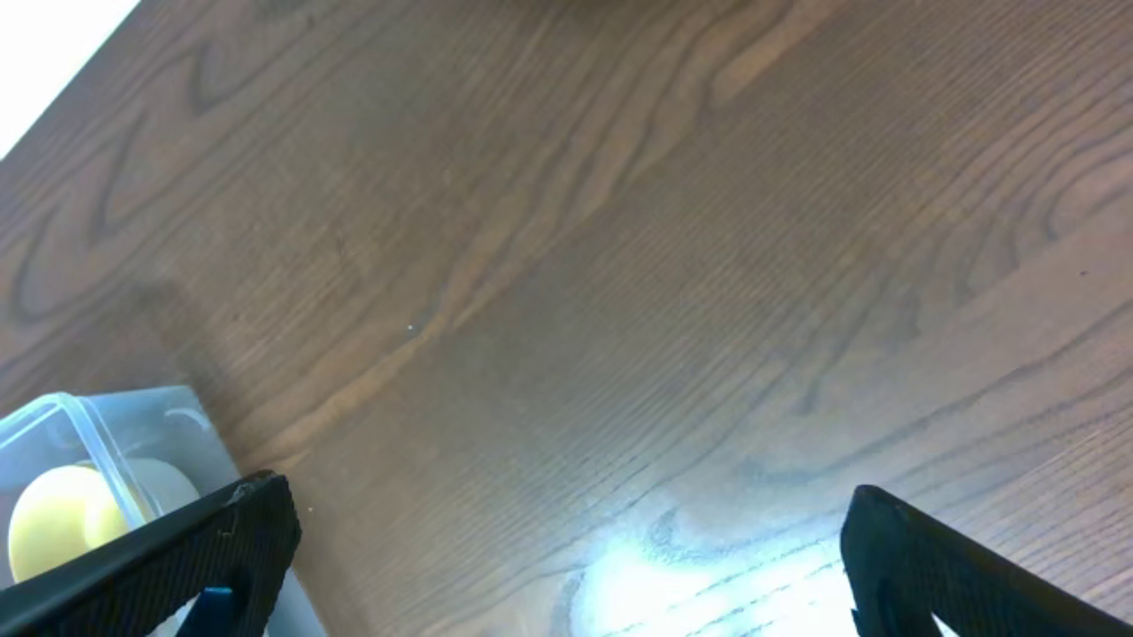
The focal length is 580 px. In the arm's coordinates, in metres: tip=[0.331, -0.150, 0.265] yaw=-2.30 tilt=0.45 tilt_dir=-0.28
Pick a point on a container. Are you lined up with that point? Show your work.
Container: at (138, 434)
Where the gripper would land: (651, 360)
Offset right in the picture ≈ -0.340 m
Offset up in the picture ≈ -0.056 m
Picture right, in the arm's axes = (cos(yaw), sin(yaw)) = (cos(-2.30), sin(-2.30)) = (-0.666, -0.746)
Picture up, in the arm's axes = (-sin(yaw), cos(yaw)) = (0.746, -0.666)
Move = offset right × picture right + offset up × picture up = -0.340 × (-0.666, -0.746) + (-0.056) × (0.746, -0.666) = (0.185, 0.291) m
Goal = tip + move = (0.331, -0.150) + (0.185, 0.291) = (0.516, 0.141) m
Length of the move = √(0.185² + 0.291²) = 0.345 m
Lined up (within 0.02 m)? 0.345 ≥ 0.02, so no
